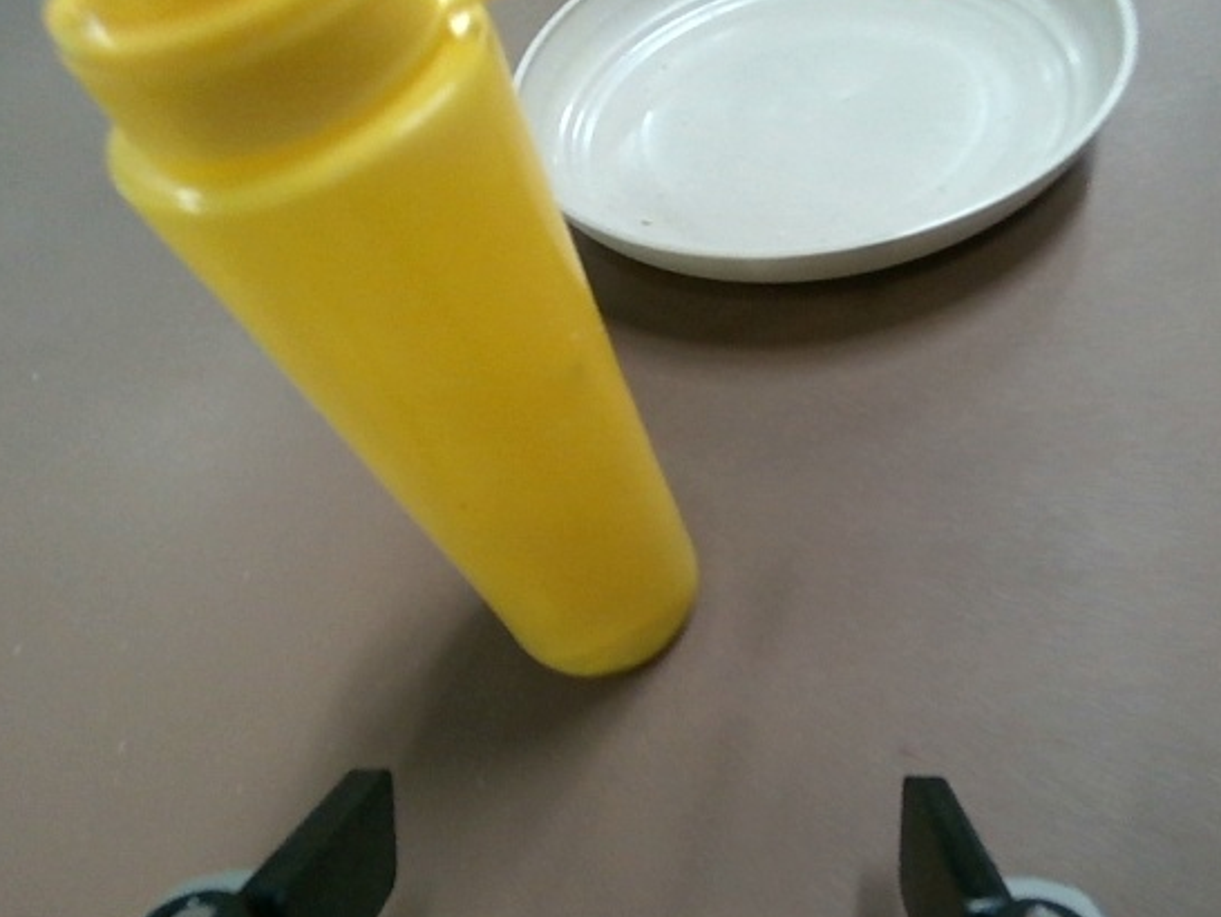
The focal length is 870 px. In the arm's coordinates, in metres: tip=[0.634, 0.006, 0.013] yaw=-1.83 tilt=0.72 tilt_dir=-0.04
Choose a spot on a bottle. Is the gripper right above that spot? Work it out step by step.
Bottle: at (419, 320)
Where the gripper would land: (670, 810)
Gap right in the picture ≈ -0.007 m
Gap up in the picture ≈ 0.035 m
Picture right, in the arm's axes = (cos(yaw), sin(yaw)) = (cos(-1.83), sin(-1.83)) = (-0.256, -0.967)
Picture up, in the arm's axes = (-sin(yaw), cos(yaw)) = (0.967, -0.256)
Move = gap right × picture right + gap up × picture up = -0.007 × (-0.256, -0.967) + 0.035 × (0.967, -0.256) = (0.036, -0.002) m
Target = tip + move = (0.634, 0.006) + (0.036, -0.002) = (0.670, 0.004) m
Distance to move = √(0.036² + (-0.002)²) = 0.036 m
Lined up (within 0.02 m)? 0.036 ≥ 0.02, so no
